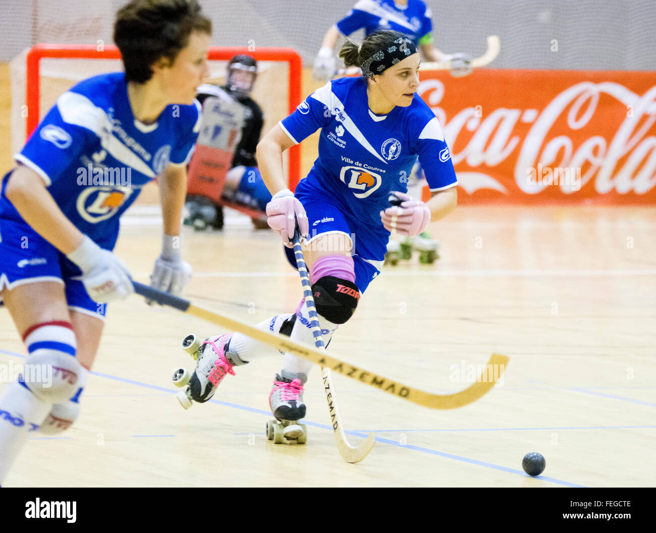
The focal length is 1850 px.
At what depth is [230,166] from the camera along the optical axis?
1911 centimetres

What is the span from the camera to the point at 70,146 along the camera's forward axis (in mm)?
4465

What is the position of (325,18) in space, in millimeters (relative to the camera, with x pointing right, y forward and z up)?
(-31, 25219, 3372)

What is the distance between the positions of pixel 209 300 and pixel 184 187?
21.9 feet

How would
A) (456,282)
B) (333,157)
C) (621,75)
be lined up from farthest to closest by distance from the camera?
(621,75), (456,282), (333,157)

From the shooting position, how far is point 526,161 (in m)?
24.0

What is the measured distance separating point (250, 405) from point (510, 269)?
8.14 meters

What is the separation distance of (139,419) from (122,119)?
2261 mm

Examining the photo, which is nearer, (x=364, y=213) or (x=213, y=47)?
(x=364, y=213)

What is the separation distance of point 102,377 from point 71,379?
3.49 metres

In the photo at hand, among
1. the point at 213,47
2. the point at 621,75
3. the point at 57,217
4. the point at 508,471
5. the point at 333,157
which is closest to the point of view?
the point at 57,217

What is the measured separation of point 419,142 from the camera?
6.70 meters

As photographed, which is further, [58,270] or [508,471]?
[508,471]

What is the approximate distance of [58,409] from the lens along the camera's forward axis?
4754 millimetres

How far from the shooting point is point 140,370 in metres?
8.24

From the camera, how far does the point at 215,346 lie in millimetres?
6852

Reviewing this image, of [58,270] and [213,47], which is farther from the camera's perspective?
[213,47]

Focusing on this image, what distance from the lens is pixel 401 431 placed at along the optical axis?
668cm

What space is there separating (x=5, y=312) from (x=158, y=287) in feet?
19.4

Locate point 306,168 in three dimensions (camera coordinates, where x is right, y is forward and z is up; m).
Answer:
(-0.27, 22.37, 1.18)

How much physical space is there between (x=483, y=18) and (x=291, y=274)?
1277 centimetres

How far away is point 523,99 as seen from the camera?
23875 millimetres

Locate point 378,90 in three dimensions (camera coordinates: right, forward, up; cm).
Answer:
(18, 677, 64)
